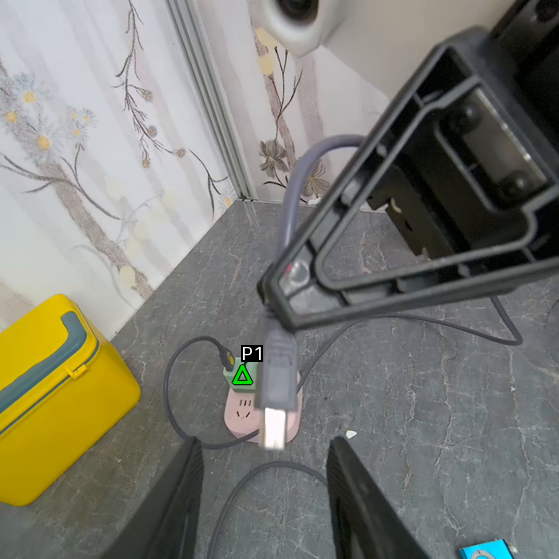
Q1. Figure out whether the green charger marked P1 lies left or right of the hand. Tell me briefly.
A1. Left, that's it.

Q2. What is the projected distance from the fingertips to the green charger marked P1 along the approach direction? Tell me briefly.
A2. 9.4 in ahead.

